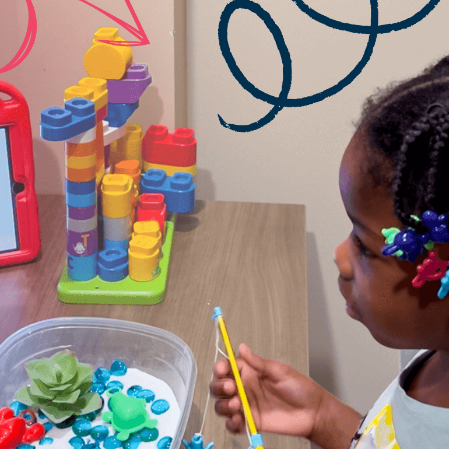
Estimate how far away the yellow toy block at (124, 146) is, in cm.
96.7
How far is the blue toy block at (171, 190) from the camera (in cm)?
94.3
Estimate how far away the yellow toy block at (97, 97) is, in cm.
79.9
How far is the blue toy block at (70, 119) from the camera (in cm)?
73.4
